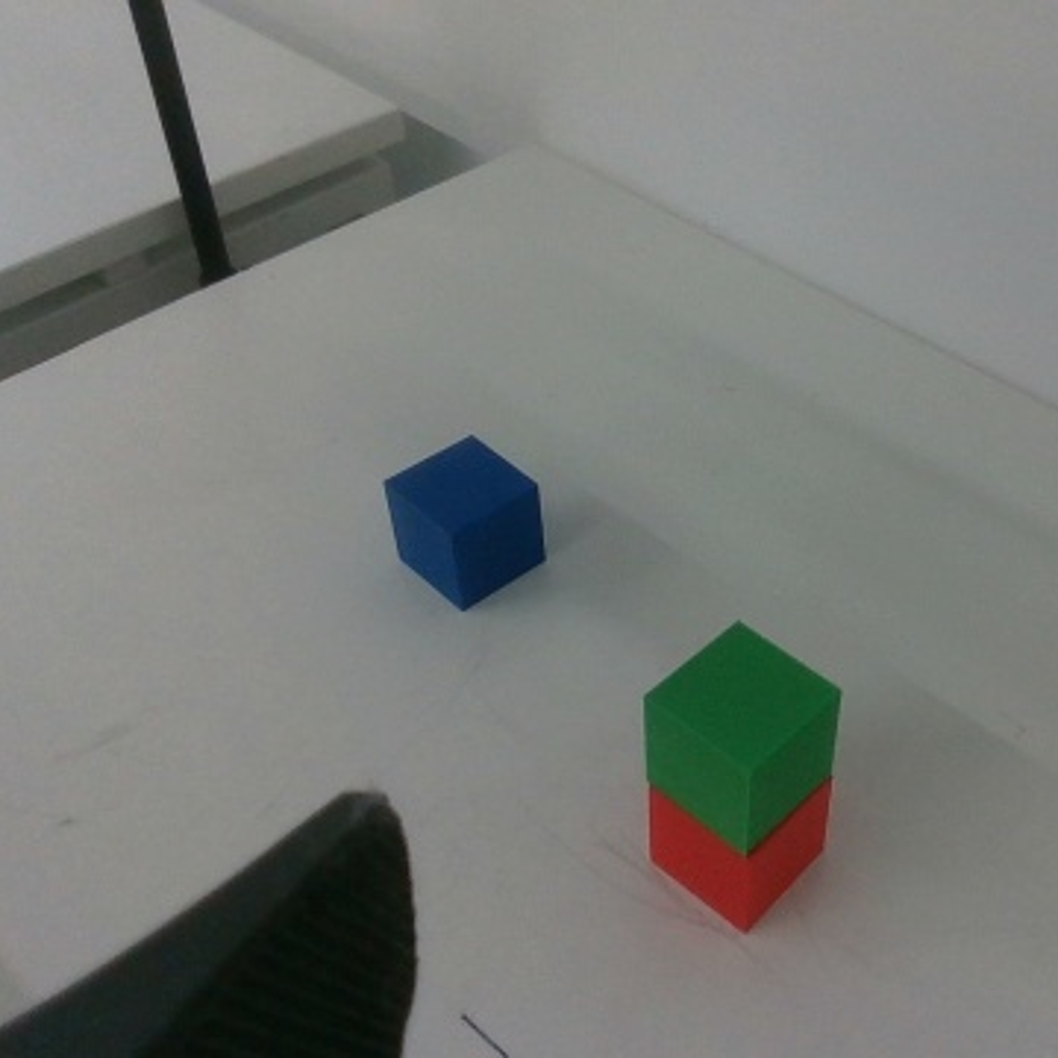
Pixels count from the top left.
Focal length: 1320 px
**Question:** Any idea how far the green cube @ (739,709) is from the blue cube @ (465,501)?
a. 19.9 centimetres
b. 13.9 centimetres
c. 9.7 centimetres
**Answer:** a

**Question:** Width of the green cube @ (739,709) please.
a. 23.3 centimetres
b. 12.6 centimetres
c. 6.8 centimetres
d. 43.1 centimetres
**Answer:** c

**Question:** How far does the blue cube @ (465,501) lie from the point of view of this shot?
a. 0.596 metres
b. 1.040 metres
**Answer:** a

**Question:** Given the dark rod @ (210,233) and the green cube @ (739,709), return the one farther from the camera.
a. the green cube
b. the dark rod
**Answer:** b

